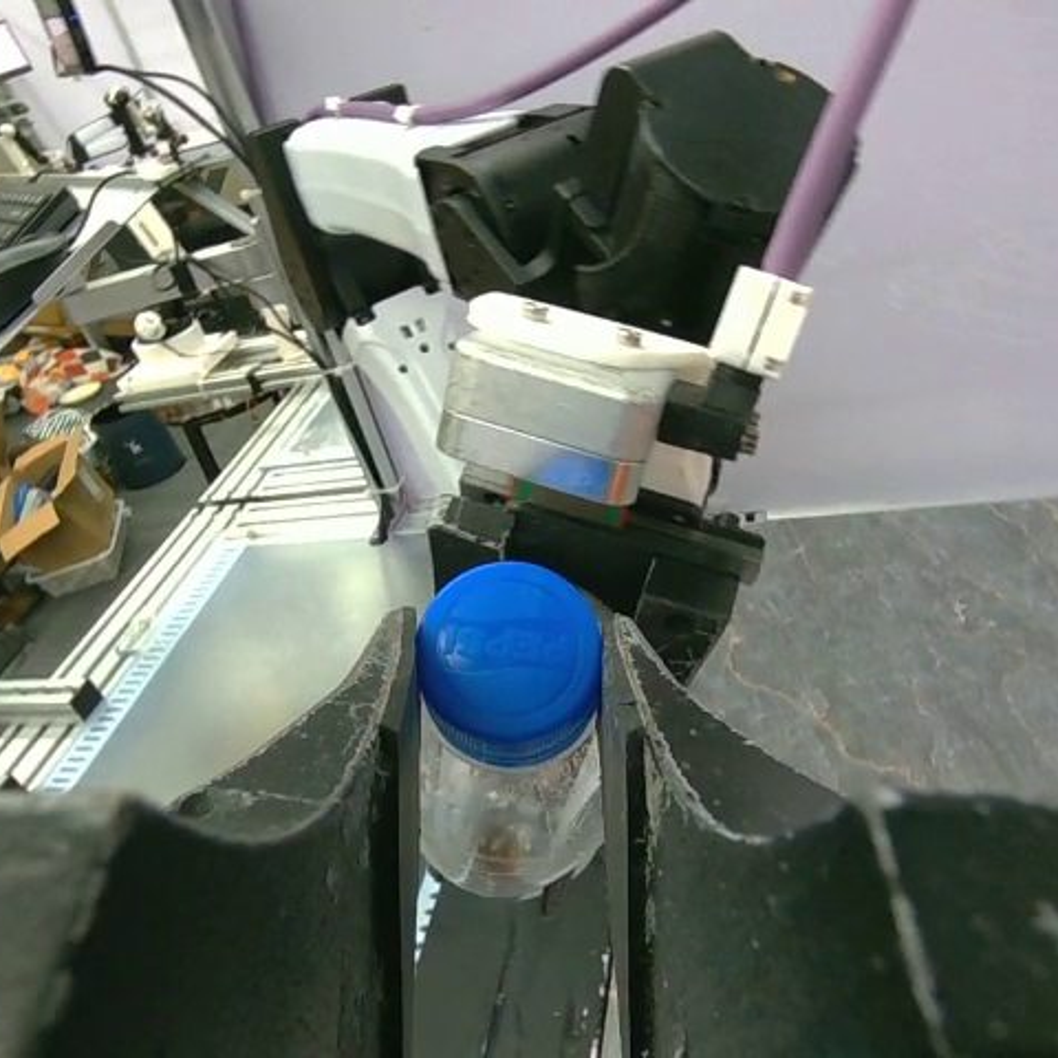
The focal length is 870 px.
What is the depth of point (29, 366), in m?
4.091
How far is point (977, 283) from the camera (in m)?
0.687
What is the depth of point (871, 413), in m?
0.772
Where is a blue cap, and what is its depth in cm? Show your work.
Pixel: (510, 638)
Opposite edges: (417, 664), (600, 664)
Span in the image = 600 − 417 = 183 px
True span ≈ 2.7 cm
Depth = focal length × true span / span in the image = 870 × 2.7 / 183 = 12.8 cm
